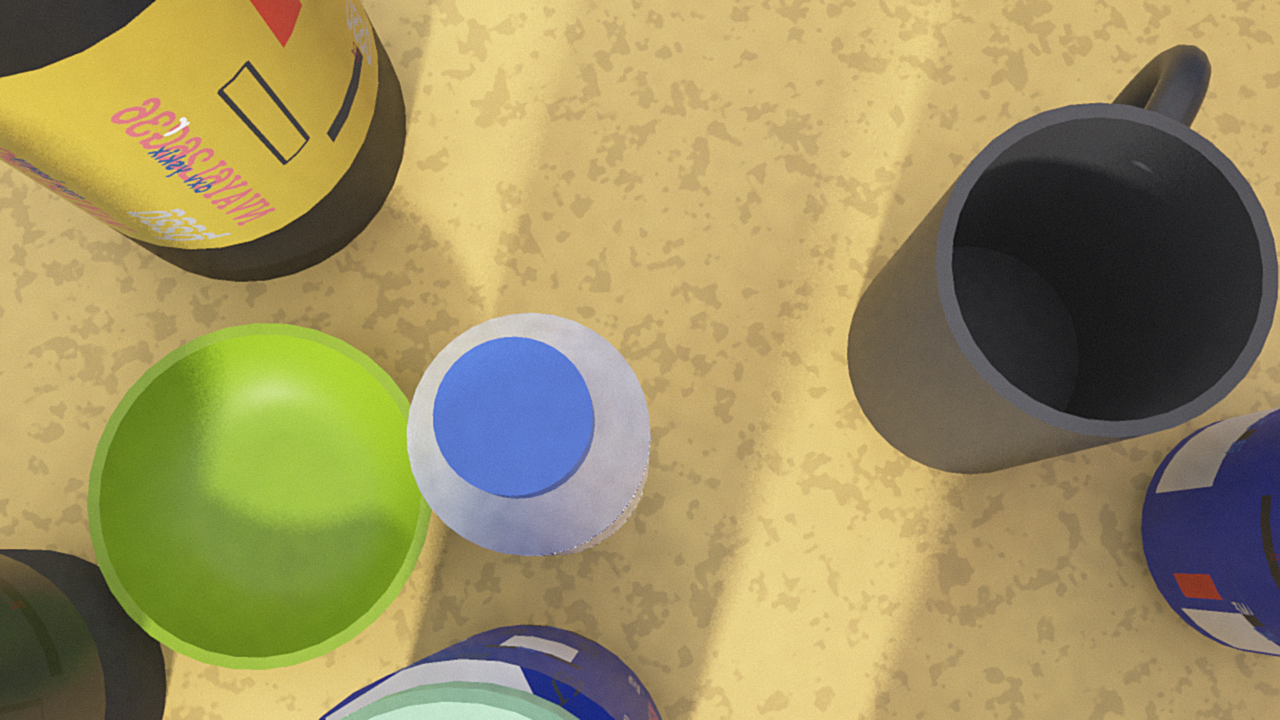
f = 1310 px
The range from the camera to the bottle at x=530, y=436 is 0.245m.
Comparing the point at x=210, y=213 and the mug at x=1071, y=286, the more distant object is the mug at x=1071, y=286.
Measured point to point, the bottle at x=530, y=436 and the point at x=210, y=213 are 0.105m apart.
